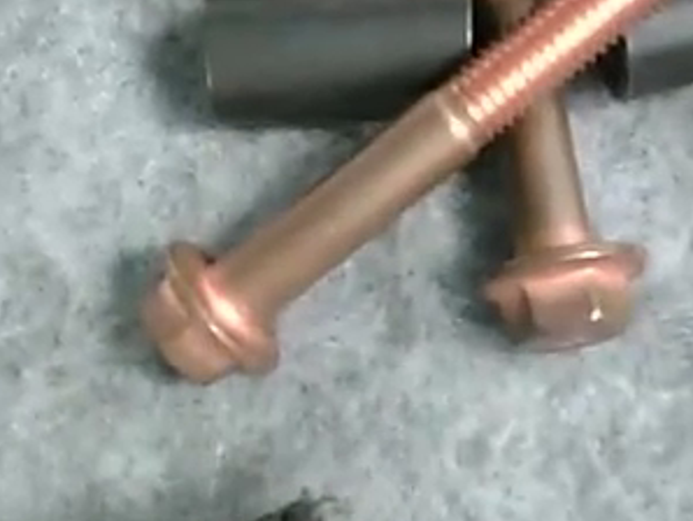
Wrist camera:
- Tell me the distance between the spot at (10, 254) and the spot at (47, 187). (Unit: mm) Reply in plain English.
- It's about 10 millimeters.
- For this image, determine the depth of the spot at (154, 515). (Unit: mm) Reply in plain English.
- Roughly 135 millimeters from the viewpoint.
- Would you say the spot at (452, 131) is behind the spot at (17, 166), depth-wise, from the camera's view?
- no
